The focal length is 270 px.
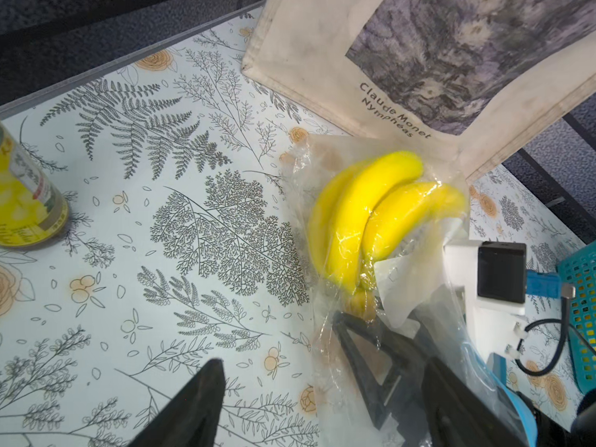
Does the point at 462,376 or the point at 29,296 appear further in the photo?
the point at 29,296

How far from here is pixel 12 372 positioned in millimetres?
176

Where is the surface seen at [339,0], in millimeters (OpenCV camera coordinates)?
(37, -187, 234)

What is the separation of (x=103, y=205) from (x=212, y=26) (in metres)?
0.25

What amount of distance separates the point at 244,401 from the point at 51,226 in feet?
0.57

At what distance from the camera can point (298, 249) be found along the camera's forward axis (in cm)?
27.0

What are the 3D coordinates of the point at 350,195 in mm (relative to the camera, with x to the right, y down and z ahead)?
(46, -23, 226)

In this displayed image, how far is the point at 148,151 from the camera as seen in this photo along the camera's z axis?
25.3cm

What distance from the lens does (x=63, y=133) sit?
23.5 centimetres

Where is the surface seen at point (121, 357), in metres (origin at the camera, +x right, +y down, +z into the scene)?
(-0.119, 0.085, 0.195)

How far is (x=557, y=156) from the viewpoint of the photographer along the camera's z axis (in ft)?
1.51

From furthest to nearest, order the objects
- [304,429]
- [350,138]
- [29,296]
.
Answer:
1. [350,138]
2. [304,429]
3. [29,296]

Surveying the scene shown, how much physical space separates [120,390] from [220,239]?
11.7 centimetres

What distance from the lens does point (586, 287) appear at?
14.40 inches

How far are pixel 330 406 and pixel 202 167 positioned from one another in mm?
231

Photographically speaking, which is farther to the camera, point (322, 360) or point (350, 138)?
point (350, 138)

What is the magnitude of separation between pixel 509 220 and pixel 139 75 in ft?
1.81

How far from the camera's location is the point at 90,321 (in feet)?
0.65

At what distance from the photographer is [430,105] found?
0.893 feet

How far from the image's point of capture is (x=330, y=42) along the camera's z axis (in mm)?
261

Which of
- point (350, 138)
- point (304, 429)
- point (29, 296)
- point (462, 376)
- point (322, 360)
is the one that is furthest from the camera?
point (350, 138)

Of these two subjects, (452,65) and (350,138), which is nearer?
(452,65)

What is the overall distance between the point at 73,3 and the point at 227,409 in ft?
1.13
